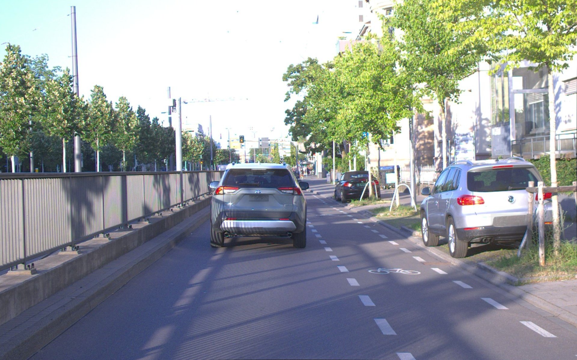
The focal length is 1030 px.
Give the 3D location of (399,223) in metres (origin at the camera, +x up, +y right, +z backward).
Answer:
(-1.29, 3.13, -28.54)

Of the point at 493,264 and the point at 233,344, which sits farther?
the point at 493,264

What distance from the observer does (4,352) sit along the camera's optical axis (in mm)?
7725

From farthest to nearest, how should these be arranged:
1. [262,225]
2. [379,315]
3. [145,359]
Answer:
[262,225], [379,315], [145,359]

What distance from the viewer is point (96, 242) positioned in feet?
49.0

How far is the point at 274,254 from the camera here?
18.8 meters

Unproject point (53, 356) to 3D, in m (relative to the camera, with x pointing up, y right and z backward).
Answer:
(-1.46, -1.89, -8.37)

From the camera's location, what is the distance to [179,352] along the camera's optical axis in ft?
28.4

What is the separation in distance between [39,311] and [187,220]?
1585 centimetres

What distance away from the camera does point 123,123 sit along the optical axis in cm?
5914

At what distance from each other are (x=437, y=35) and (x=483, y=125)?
75.2 feet

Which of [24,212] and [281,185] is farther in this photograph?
[281,185]

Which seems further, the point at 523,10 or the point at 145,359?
the point at 523,10

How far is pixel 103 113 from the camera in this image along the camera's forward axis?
5839 cm

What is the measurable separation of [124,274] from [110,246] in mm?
1017

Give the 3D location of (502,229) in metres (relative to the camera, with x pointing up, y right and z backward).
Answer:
(-0.88, 3.60, -17.14)

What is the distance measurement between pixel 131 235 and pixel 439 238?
6.71 meters

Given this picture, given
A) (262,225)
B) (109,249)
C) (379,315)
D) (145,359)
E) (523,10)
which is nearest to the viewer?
(145,359)

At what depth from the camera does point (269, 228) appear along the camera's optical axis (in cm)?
1863

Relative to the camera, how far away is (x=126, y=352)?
8.60 m

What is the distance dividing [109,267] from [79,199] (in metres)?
1.42

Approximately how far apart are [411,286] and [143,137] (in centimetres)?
5598

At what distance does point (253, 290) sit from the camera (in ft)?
42.8
